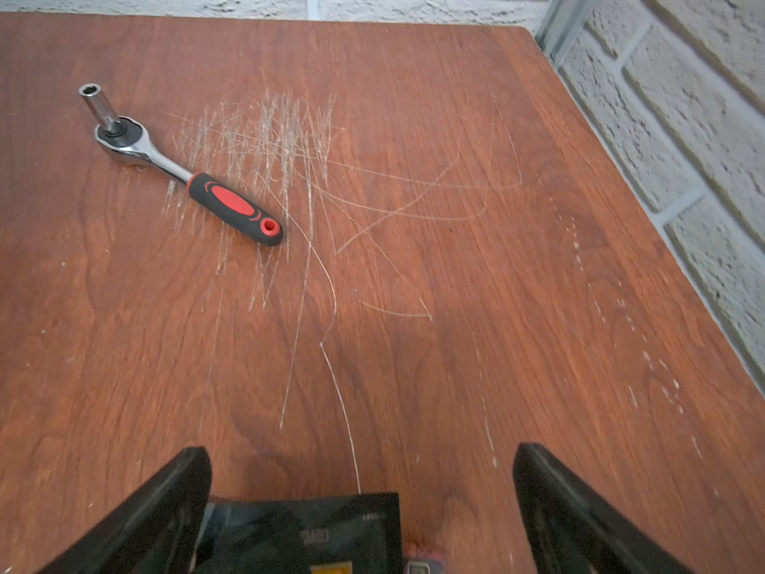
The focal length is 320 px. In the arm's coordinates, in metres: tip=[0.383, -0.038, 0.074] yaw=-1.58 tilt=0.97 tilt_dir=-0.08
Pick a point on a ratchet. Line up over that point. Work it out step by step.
Ratchet: at (220, 196)
Spot straight below the gripper: (356, 469)
Gap right in the picture ≈ -0.082 m
Gap up in the picture ≈ 0.126 m
Picture right, in the arm's axes = (cos(yaw), sin(yaw)) = (cos(-1.58), sin(-1.58)) = (-0.009, -1.000)
Picture up, in the arm's axes = (-sin(yaw), cos(yaw)) = (1.000, -0.009)
Move = gap right × picture right + gap up × picture up = -0.082 × (-0.009, -1.000) + 0.126 × (1.000, -0.009) = (0.127, 0.081) m
Target = tip + move = (0.383, -0.038) + (0.127, 0.081) = (0.510, 0.043) m
Distance to move = √(0.127² + 0.081²) = 0.151 m
Already lined up (within 0.02 m)? 0.151 ≥ 0.02, so no
